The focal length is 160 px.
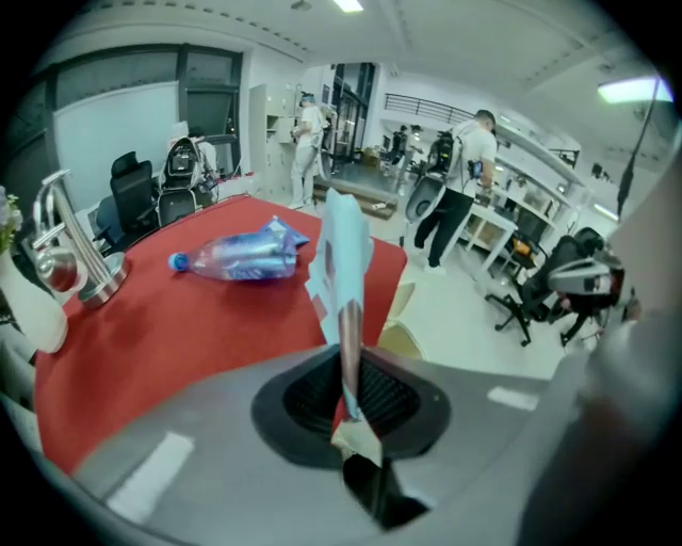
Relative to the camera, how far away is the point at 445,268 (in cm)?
170.1

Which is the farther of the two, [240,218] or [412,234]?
[412,234]

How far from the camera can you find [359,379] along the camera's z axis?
8.9cm

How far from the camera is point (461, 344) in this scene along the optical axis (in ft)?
3.273

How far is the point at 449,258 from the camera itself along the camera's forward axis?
1873 millimetres

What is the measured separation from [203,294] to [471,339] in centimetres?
160.4

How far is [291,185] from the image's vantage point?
2670 millimetres

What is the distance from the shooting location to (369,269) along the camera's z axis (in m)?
0.288

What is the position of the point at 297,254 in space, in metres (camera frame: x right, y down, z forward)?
(-0.086, -0.022, 0.292)

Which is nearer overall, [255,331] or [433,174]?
[255,331]

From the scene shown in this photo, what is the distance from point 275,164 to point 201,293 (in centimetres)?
273.2

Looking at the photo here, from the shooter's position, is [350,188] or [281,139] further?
[350,188]

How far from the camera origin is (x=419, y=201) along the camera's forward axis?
4.337 ft

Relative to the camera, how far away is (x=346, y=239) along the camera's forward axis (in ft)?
0.347

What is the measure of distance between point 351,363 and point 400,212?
307.5cm

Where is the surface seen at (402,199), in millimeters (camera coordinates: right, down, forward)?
(1074, -1227, 2754)

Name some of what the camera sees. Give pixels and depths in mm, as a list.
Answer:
- wrapper [343,256]: 103 mm

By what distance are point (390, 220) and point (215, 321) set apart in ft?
8.499
